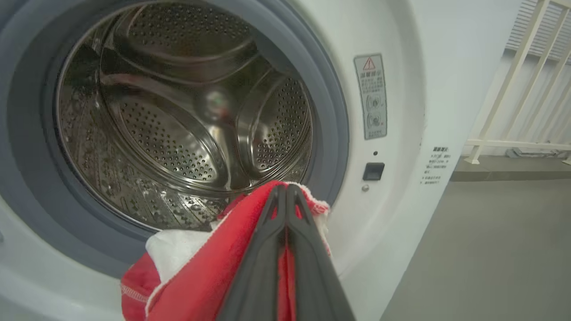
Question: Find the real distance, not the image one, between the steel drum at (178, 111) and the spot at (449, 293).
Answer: Approx. 36.5 inches

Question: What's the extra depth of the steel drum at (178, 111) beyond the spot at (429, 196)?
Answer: Approx. 10.1 inches

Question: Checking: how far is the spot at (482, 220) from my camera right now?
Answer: Approx. 39.6 inches

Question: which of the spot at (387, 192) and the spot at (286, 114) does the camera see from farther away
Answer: The spot at (286, 114)

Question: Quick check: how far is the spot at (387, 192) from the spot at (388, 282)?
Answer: Approx. 6.6 inches

